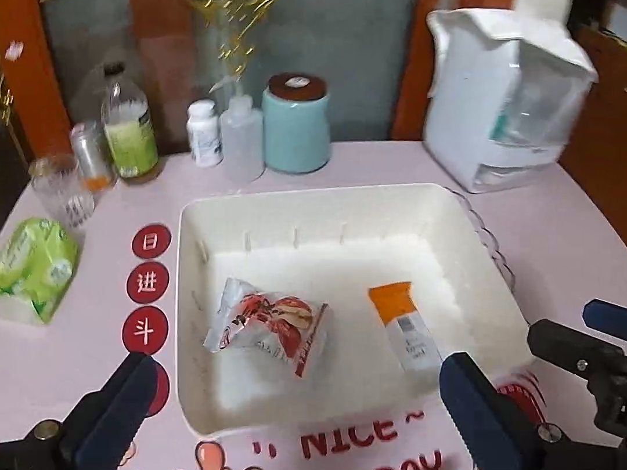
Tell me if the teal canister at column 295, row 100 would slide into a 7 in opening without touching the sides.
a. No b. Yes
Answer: b
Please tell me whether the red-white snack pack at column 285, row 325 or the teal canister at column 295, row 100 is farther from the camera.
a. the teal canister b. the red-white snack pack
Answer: a
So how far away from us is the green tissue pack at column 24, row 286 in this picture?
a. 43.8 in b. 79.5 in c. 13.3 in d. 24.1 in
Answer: c
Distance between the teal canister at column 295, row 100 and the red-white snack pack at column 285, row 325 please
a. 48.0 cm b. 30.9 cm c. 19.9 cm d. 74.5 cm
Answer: b
